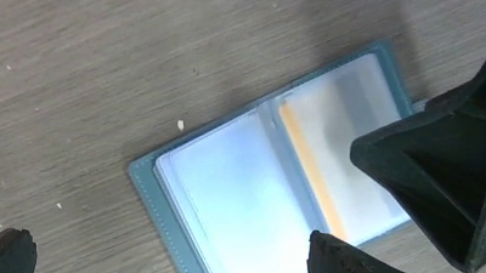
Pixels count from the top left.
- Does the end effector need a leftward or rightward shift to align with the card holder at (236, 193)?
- Right.
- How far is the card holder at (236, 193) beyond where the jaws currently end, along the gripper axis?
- 8.0 cm.
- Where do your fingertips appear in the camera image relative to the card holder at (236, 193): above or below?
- Below.
